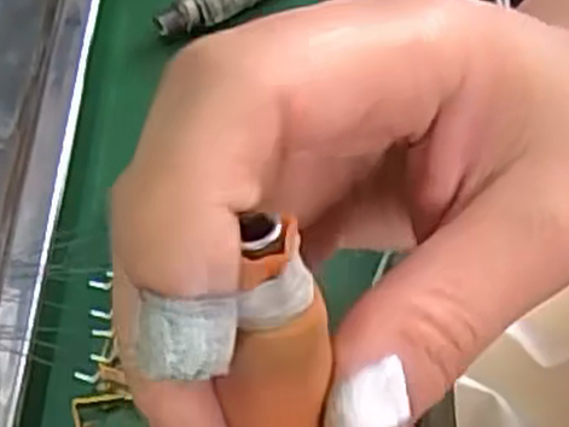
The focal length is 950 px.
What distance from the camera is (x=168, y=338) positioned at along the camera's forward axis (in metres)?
0.120

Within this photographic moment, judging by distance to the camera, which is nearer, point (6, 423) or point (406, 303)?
point (406, 303)

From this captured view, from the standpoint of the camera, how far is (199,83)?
0.402 feet

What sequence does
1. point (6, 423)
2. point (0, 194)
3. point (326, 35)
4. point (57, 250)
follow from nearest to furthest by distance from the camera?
point (326, 35), point (6, 423), point (57, 250), point (0, 194)

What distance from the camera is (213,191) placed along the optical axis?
120 mm

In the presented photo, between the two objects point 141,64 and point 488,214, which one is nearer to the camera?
point 488,214

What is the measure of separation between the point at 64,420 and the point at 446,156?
0.137 meters

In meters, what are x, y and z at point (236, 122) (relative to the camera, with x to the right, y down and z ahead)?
(-0.006, -0.012, 0.121)

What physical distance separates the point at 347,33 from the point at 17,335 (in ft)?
0.495

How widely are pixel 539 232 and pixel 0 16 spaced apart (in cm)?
24.9

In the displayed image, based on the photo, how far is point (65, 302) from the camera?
0.835ft

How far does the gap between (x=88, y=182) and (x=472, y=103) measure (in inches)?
6.68

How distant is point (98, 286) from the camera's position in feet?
0.847

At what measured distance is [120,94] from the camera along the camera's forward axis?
316mm

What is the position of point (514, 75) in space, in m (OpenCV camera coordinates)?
(0.036, -0.022, 0.151)

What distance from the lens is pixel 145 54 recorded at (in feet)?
1.072

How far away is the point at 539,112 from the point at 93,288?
5.68 inches

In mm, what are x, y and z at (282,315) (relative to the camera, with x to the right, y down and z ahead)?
(0, 14, 128)

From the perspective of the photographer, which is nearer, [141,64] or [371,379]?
[371,379]

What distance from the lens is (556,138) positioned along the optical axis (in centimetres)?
15.6

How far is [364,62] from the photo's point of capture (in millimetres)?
135

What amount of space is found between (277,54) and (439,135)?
3.6 cm

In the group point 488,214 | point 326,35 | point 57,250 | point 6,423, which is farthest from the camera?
point 57,250
